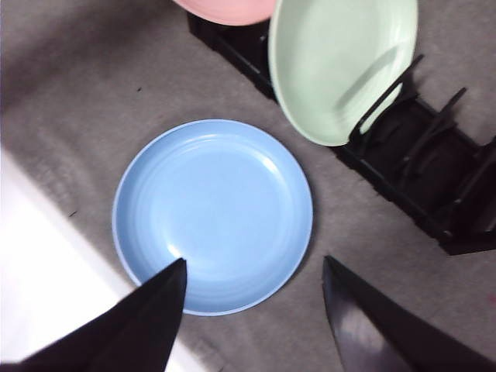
Operator question: is the blue plate at (213,213) to the gripper's left in this view? True or false?

true

Lateral offset, tool tip to the green plate at (337,65) in millimeters? Tell me briefly.

From here, 89 mm right.

Quick one: is the rack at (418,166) leftward of the tool tip? True or false?

false

How far forward along the gripper's axis does the green plate at (337,65) sit relative to the gripper's fingertips in millimeters? Tell me briefly.

It's 292 mm.

How far does the hand have to reach forward to get level with the blue plate at (213,213) in millimeters? Tell me briefly.

233 mm or so.

